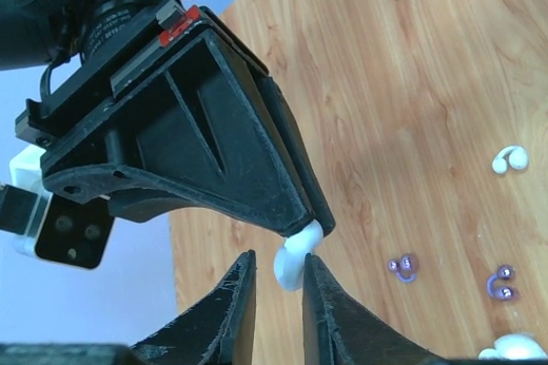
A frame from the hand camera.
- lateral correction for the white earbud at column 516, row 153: 0.19 metres right
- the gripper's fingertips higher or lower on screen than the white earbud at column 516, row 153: lower
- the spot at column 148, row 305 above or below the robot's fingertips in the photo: below
